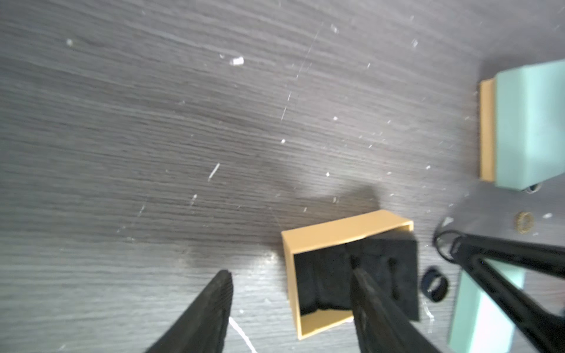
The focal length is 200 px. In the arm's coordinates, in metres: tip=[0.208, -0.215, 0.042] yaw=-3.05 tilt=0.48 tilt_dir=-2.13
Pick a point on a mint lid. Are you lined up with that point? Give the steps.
Mint lid: pixel (476, 324)
Spot straight below the gripper: (274, 251)
Error right in the picture ≈ 0.165 m
Error up in the picture ≈ -0.076 m
Picture right, in the arm's axes = (cos(yaw), sin(yaw)) = (cos(-3.05), sin(-3.05)) = (-0.996, -0.091)
Picture up, in the arm's axes = (-sin(yaw), cos(yaw)) = (0.091, -0.996)
Move = error right · picture right + error up · picture up = 0.165 · (-0.996, -0.091) + (-0.076) · (0.091, -0.996) = (-0.171, 0.061) m
New position = tip + move = (0.208, -0.215) + (-0.171, 0.061) = (0.037, -0.154) m
Distance to move = √((-0.171)² + 0.061²) = 0.182 m
Lined up (within 0.02 m)? 0.182 ≥ 0.02, so no
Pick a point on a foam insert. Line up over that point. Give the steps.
Foam insert: pixel (382, 275)
Spot straight below the gripper: (274, 251)
Error right in the picture ≈ 0.052 m
Error up in the picture ≈ -0.005 m
Picture right, in the arm's axes = (cos(yaw), sin(yaw)) = (cos(-3.05), sin(-3.05)) = (-0.996, -0.091)
Picture up, in the arm's axes = (-sin(yaw), cos(yaw)) = (0.091, -0.996)
Move = error right · picture right + error up · picture up = 0.052 · (-0.996, -0.091) + (-0.005) · (0.091, -0.996) = (-0.052, 0.000) m
New position = tip + move = (0.208, -0.215) + (-0.052, 0.000) = (0.156, -0.215) m
Distance to move = √((-0.052)² + 0.000²) = 0.052 m
Already lined up (within 0.02 m)? 0.052 ≥ 0.02, so no
